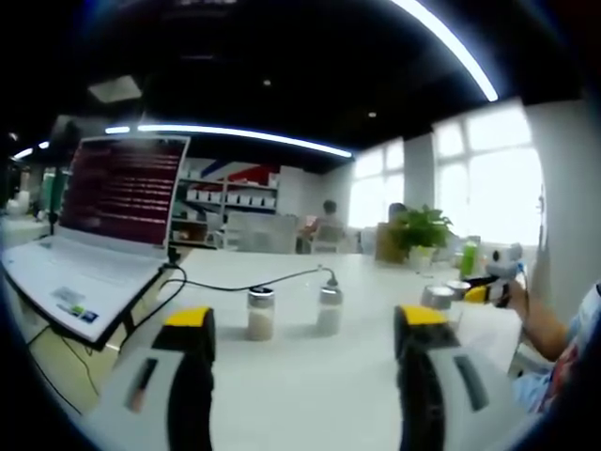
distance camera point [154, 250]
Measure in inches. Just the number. 10.6
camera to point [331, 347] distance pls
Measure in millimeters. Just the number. 289
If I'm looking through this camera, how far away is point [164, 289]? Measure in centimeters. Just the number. 39.8
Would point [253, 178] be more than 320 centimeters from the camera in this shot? yep
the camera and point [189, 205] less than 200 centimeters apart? nope
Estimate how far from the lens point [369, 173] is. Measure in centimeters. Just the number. 394.5
